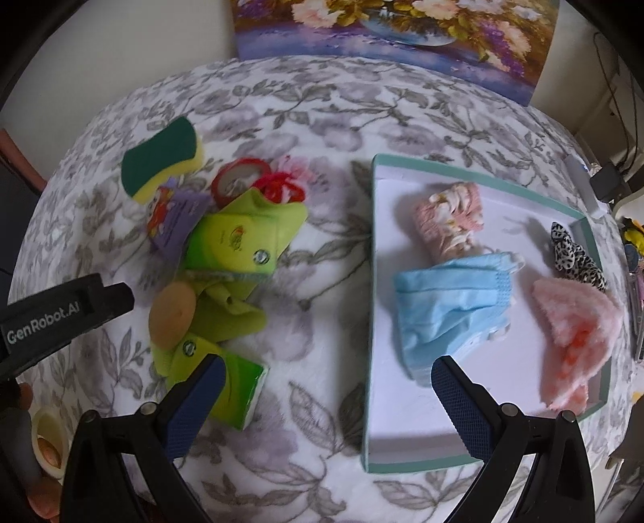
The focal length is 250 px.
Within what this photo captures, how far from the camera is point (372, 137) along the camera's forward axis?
22.8 centimetres

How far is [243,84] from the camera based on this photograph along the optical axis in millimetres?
277

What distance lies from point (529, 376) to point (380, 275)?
16.8 cm

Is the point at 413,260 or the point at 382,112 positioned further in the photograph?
the point at 382,112

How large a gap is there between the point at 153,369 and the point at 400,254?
0.741ft

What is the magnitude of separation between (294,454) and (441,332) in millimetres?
131

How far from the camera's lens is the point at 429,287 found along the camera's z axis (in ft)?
0.45

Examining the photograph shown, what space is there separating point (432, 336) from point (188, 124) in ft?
0.99

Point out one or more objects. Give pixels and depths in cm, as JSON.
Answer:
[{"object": "teal-rimmed white tray", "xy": [372, 282], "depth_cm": 15.5}]

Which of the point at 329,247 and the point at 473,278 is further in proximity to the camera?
the point at 329,247

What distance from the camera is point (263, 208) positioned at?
17.4cm

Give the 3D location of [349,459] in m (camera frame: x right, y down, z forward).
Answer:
(0.017, 0.125, 0.144)

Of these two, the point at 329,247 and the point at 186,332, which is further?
the point at 329,247

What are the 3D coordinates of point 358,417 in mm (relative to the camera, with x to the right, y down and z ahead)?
(23, 94, 154)

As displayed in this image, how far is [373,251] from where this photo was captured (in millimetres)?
157

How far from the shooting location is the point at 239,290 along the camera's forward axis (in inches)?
6.93

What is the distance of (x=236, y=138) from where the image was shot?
0.23 metres
